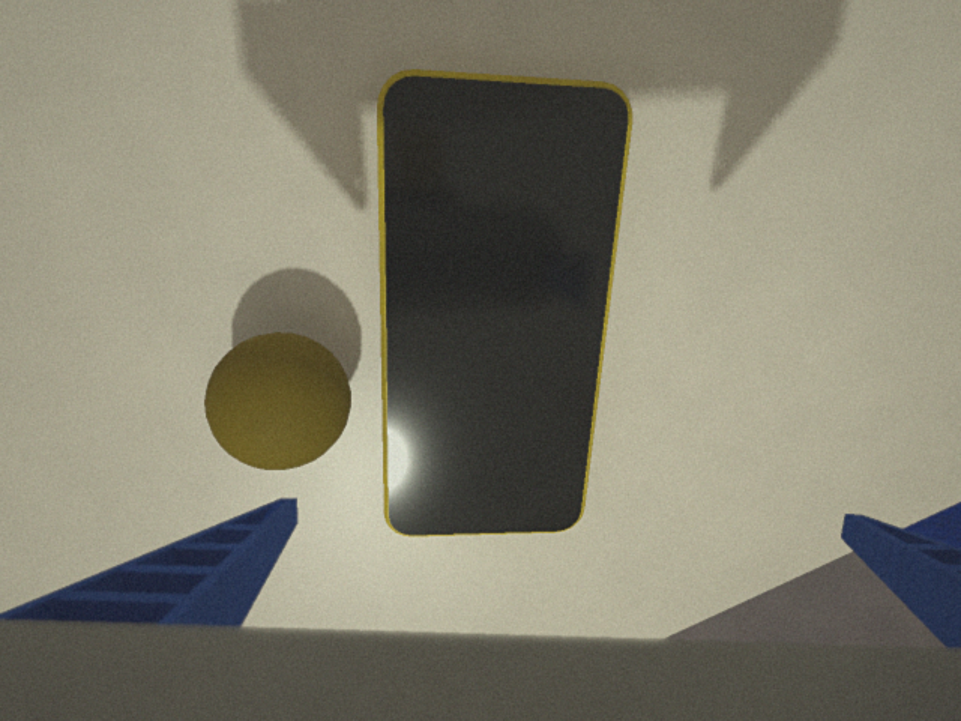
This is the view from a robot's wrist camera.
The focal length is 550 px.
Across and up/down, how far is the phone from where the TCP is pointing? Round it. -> Left by 1 cm, up by 4 cm.
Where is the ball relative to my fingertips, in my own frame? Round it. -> Left by 7 cm, up by 1 cm, forward by 5 cm.
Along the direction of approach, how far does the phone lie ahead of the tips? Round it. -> 8 cm.
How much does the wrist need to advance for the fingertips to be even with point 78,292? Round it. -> 7 cm.
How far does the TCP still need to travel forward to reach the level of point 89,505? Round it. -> 8 cm.
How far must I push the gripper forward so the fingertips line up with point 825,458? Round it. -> 12 cm.
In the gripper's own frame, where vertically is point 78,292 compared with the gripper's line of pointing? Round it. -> Up by 4 cm.
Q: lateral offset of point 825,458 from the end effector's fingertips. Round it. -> Right by 12 cm.
